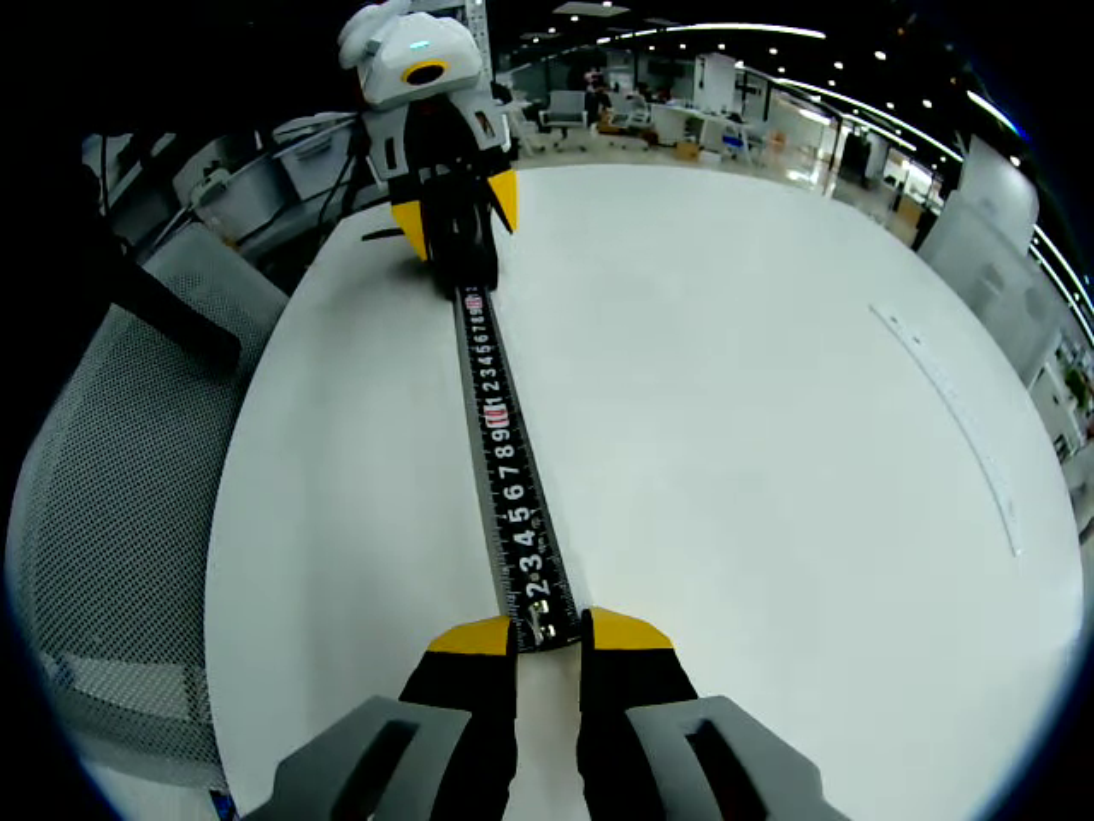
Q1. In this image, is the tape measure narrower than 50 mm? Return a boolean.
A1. true

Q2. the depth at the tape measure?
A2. 125 mm

